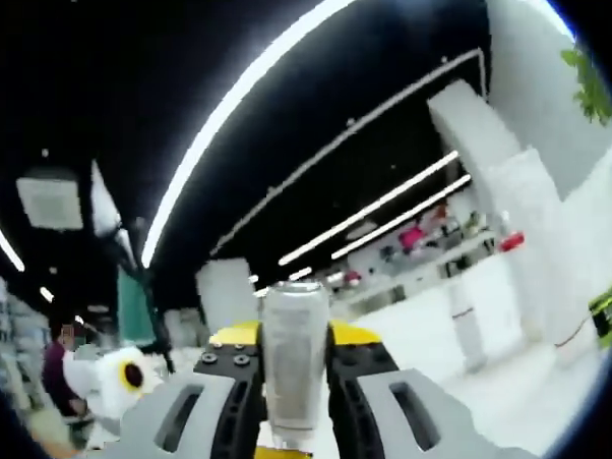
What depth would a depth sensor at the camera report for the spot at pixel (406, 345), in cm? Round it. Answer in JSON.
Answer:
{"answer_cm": 37}
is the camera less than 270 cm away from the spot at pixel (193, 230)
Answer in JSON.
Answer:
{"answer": false}
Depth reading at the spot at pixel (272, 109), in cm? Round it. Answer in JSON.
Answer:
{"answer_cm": 221}
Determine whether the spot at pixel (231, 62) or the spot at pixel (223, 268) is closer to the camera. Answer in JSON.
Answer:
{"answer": "spot at pixel (231, 62)"}
